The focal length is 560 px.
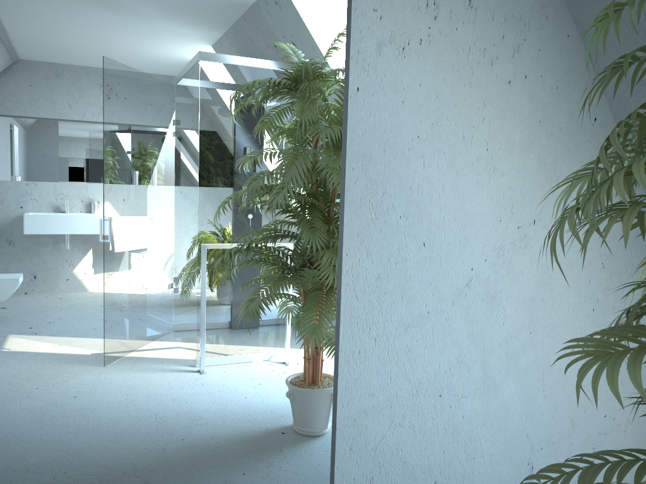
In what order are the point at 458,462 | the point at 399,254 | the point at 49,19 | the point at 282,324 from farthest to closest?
1. the point at 458,462
2. the point at 399,254
3. the point at 282,324
4. the point at 49,19

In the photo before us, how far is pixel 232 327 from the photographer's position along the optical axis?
159 cm

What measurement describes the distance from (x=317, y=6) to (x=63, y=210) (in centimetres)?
89

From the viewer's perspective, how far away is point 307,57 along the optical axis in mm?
1595

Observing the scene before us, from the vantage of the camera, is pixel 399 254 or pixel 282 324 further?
pixel 399 254

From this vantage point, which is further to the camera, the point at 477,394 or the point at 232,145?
the point at 477,394

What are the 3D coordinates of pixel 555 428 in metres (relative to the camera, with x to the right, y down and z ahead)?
(0.88, 0.70, 2.11)

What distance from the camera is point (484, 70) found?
1.82m

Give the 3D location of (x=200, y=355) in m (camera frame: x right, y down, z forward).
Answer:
(-0.34, 0.32, 1.56)

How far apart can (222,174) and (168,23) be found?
0.41m

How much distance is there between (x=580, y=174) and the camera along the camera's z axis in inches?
48.1

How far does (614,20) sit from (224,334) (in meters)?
1.18

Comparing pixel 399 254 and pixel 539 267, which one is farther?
pixel 539 267

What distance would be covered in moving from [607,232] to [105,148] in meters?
1.16

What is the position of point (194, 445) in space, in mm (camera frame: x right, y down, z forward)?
(-361, 573, 1575)

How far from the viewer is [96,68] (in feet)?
4.53

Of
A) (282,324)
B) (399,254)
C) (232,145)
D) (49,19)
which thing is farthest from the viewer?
(399,254)

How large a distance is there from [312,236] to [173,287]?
0.42 meters

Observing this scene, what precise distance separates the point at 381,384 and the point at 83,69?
1241mm

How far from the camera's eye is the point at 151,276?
148cm

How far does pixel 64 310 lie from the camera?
1407mm

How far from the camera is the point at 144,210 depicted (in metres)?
1.46

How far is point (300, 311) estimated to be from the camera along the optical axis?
1.66 m
